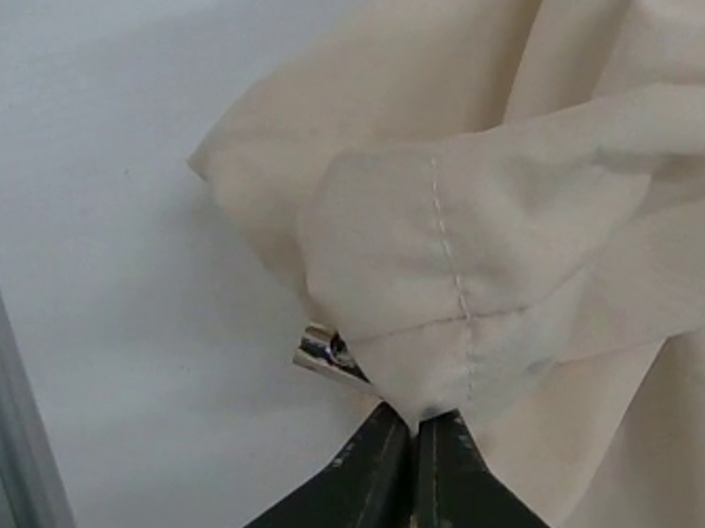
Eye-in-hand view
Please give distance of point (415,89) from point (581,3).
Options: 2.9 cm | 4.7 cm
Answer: 4.7 cm
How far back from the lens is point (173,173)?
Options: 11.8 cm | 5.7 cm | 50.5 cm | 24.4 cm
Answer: 24.4 cm
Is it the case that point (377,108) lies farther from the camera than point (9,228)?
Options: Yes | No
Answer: No
